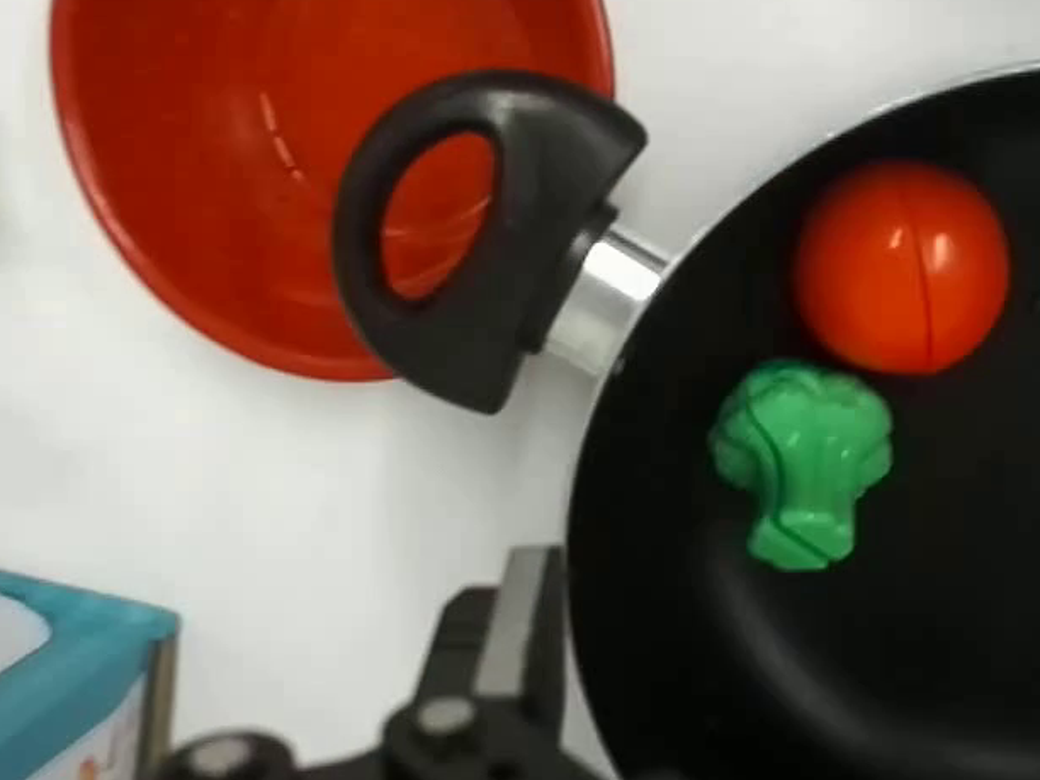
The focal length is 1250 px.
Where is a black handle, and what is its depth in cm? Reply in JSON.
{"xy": [456, 337], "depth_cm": 29.3}
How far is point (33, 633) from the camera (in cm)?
42.8
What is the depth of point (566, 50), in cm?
33.9
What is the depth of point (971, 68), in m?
0.352
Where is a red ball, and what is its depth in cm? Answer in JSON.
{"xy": [903, 265], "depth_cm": 30.6}
